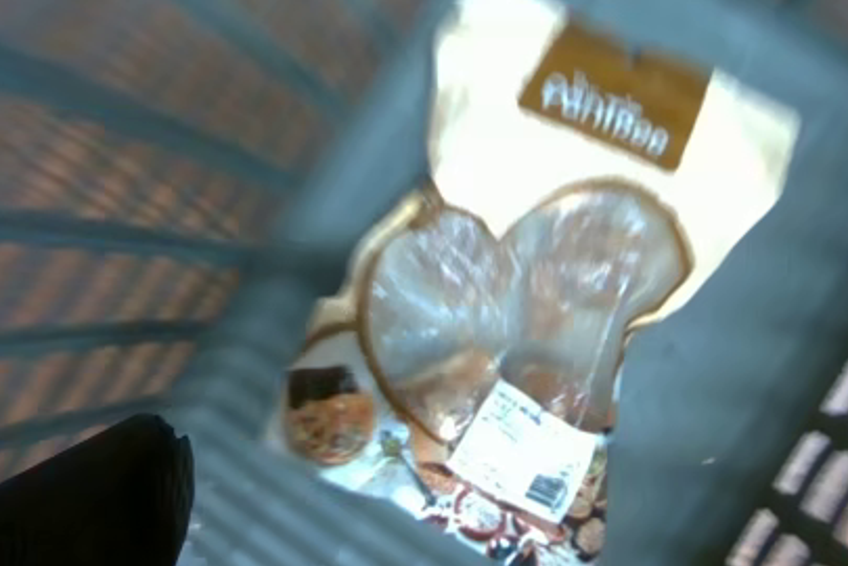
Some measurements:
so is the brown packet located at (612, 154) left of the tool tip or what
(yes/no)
No
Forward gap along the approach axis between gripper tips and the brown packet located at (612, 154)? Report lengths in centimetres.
About 19.0 cm
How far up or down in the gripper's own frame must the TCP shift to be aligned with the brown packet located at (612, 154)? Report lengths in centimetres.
Down by 2.8 cm
